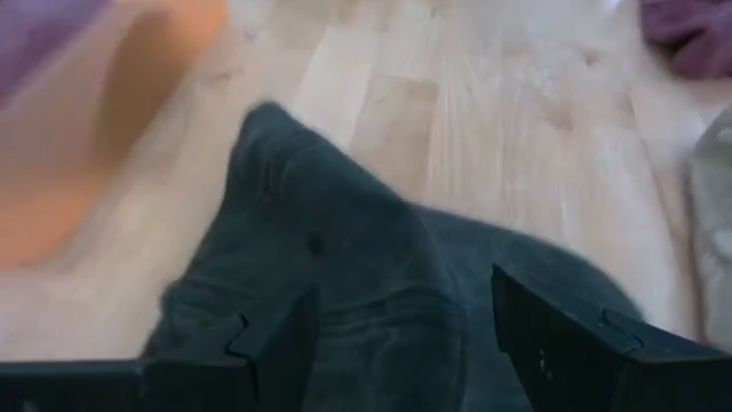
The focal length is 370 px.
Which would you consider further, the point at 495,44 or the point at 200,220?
the point at 495,44

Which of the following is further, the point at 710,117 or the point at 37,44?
the point at 710,117

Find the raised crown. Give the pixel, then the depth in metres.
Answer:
(378,263), 0.167 metres

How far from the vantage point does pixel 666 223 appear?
0.210 metres

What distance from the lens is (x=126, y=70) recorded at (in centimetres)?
19.6

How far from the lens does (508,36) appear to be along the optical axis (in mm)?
300

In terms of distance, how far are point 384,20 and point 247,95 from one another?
13.5 cm

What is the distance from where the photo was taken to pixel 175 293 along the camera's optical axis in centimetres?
16.7

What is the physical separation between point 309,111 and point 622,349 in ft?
0.711

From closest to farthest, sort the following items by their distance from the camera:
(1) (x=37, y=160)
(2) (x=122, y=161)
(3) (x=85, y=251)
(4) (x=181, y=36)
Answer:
(1) (x=37, y=160), (3) (x=85, y=251), (2) (x=122, y=161), (4) (x=181, y=36)

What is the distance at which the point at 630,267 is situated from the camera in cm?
19.4

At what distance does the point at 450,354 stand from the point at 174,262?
136 millimetres

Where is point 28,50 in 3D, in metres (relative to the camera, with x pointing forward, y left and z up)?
(0.184, 0.171, 0.080)

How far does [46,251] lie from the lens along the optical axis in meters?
0.178

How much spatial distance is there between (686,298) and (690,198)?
69 millimetres

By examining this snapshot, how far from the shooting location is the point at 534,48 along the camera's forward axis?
293mm

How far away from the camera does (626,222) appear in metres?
0.209

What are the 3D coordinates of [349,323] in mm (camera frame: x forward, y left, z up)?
(157, 8, -48)
